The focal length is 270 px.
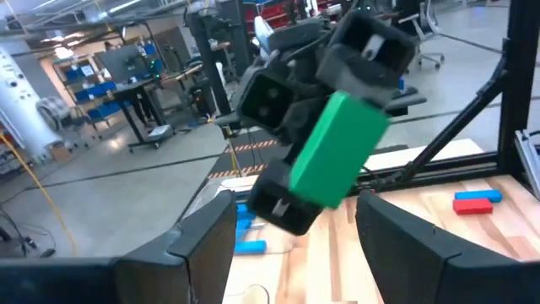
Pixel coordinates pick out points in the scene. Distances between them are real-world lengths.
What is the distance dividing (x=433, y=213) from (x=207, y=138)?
12.286 ft

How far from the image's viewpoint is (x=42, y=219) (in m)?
3.207

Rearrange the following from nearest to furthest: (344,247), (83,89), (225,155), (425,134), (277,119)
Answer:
(277,119) → (344,247) → (425,134) → (225,155) → (83,89)

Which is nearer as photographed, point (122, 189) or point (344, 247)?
point (344, 247)

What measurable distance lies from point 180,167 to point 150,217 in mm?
934

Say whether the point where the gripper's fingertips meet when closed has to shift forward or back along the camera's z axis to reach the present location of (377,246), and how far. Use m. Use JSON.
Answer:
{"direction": "back", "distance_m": 0.023}

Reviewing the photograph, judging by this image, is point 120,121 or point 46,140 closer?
point 46,140

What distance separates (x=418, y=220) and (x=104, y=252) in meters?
2.763

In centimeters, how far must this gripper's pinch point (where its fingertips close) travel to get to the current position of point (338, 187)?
4.8

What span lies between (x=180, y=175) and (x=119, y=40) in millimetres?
3302

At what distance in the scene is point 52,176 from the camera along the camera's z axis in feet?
15.201

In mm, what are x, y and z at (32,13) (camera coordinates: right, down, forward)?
(-4065, -2382, 4593)

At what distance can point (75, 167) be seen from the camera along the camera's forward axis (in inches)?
185.18

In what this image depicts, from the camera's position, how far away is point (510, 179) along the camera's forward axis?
58.8 centimetres

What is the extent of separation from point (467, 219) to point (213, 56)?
0.956 m

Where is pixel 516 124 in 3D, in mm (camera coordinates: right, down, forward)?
(502, -62, 555)

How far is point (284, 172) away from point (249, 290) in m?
0.407

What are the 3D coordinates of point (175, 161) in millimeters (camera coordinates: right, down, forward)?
(-1289, 94, 3616)

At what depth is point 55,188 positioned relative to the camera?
13.255 ft

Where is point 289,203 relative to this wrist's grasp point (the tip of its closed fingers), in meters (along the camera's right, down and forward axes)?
(0.004, 0.021, 0.115)

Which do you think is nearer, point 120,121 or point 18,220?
point 18,220

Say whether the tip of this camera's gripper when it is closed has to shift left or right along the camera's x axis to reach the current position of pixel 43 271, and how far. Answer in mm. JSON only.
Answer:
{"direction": "left", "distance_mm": 40}

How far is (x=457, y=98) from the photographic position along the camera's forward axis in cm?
290.7

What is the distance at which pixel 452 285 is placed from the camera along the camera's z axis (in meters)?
0.056

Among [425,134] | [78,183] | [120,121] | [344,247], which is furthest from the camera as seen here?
[120,121]

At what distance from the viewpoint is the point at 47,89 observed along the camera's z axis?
5040mm

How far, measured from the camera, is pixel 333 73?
7.64 inches
